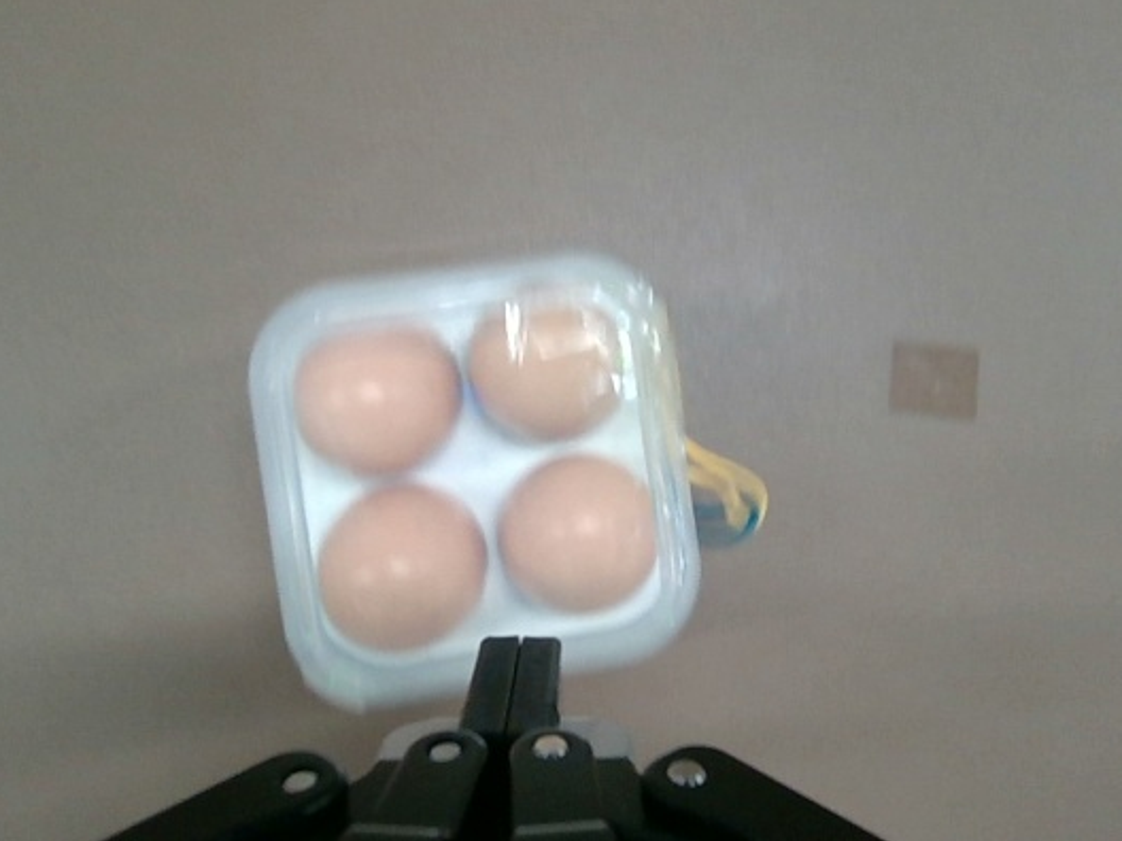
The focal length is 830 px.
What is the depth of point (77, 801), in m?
0.23
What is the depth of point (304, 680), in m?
0.24
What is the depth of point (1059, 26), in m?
0.28
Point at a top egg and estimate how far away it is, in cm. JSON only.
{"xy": [538, 364], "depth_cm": 19.7}
